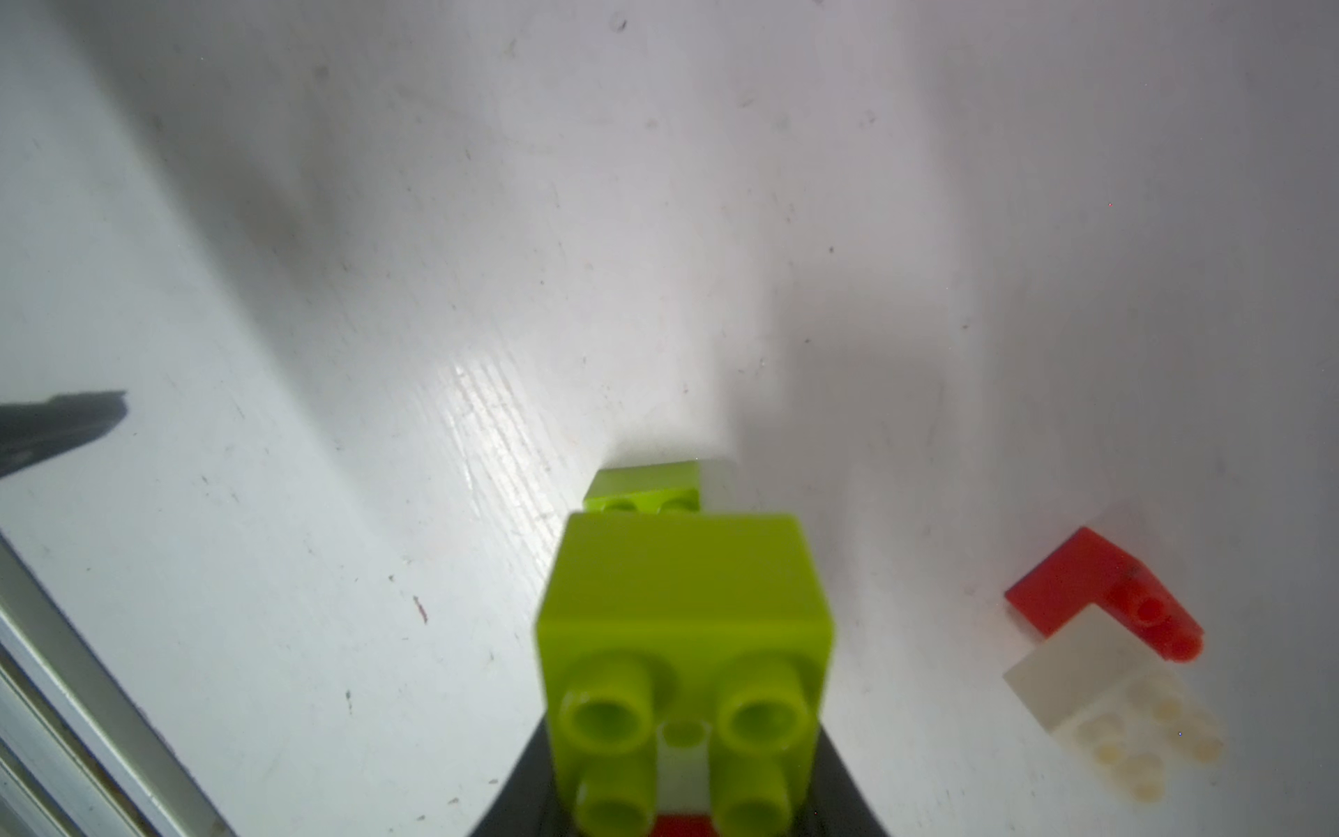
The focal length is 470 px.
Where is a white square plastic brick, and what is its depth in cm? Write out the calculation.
Position in the image: (1095, 684)
Opposite edges: (1071, 750), (1169, 668)
Size in the image = sqrt((1169 - 1071)^2 + (750 - 668)^2) = 128 px
Physical size ≈ 2.9 cm
Distance = focal length * physical size / size in the image = 470 * 2.9 / 128 = 10.6 cm
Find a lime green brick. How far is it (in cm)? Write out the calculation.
Position in the image: (653, 489)
Opposite edges: (588, 490), (699, 486)
Size in the image = sqrt((699 - 588)^2 + (490 - 486)^2) = 111 px
Physical size ≈ 3.2 cm
Distance = focal length * physical size / size in the image = 470 * 3.2 / 111 = 13.5 cm
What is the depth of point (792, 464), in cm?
14.0
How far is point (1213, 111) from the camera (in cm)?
11.5
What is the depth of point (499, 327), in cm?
13.1
